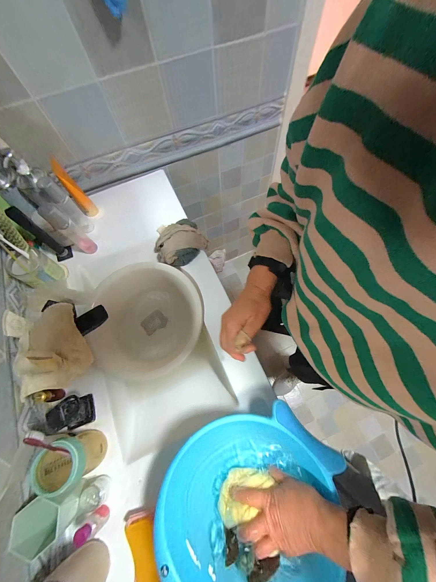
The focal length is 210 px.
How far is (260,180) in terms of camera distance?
1.021m

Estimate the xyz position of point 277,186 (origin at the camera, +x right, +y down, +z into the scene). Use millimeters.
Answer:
(106, -183, 384)

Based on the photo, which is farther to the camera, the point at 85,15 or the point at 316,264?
the point at 85,15

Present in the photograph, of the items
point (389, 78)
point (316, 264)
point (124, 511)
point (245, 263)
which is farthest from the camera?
point (245, 263)

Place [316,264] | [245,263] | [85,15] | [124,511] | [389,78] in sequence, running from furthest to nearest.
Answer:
[245,263] → [85,15] → [124,511] → [316,264] → [389,78]

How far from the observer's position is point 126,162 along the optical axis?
2.293ft

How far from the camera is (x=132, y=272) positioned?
1.933 feet

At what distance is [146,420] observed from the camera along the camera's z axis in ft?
1.507

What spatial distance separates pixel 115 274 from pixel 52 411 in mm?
326

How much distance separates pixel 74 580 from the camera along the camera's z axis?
31.3 centimetres

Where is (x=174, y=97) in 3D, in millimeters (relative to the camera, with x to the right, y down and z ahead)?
(-125, -560, 652)

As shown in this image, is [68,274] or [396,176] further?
[68,274]

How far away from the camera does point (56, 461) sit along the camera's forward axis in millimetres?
385

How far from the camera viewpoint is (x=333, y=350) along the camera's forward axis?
11.66 inches

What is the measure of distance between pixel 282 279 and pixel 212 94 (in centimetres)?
68.0

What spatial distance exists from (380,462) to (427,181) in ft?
4.786

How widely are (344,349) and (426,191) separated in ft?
0.651

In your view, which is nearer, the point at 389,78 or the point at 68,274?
the point at 389,78

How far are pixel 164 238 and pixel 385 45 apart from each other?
528mm

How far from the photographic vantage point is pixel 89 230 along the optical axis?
0.638m

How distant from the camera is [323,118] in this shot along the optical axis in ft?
0.636

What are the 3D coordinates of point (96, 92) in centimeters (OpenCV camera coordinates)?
(-29.1, -47.2, 54.3)

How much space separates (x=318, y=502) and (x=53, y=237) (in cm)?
81.2
